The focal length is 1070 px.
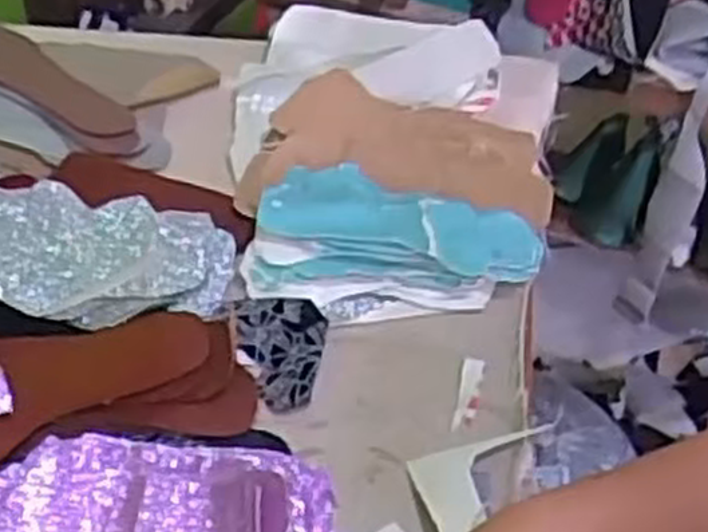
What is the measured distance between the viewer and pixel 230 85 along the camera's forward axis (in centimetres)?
93.1

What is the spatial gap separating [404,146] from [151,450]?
319 mm

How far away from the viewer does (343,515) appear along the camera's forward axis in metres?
0.653

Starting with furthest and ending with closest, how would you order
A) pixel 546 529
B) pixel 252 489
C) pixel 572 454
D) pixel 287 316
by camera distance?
pixel 572 454, pixel 287 316, pixel 252 489, pixel 546 529

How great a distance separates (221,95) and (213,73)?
0.023 metres

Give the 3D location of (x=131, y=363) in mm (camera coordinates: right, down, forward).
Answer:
(-144, 63, 688)

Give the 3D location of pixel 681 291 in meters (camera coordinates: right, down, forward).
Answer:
(0.515, 0.040, 1.722)

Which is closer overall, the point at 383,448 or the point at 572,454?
the point at 383,448

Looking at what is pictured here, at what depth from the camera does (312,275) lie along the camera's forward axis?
75.8cm

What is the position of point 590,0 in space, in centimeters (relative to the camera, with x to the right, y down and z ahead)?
(25.2, -28.3, 116.2)

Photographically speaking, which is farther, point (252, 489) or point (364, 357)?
point (364, 357)

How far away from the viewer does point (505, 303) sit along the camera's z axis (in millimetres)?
766

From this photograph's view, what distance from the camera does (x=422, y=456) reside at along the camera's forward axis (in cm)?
67.9

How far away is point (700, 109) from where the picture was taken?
116.7 cm

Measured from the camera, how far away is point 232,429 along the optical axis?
0.684 meters

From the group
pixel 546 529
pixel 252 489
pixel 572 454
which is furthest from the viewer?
pixel 572 454

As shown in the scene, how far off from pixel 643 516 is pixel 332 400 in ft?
1.171

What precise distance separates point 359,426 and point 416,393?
4.9 cm

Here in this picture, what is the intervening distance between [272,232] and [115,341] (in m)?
0.136

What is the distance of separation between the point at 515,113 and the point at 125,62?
0.342 meters

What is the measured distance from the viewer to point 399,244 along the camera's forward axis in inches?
29.65

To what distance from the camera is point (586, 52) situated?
116.4 cm
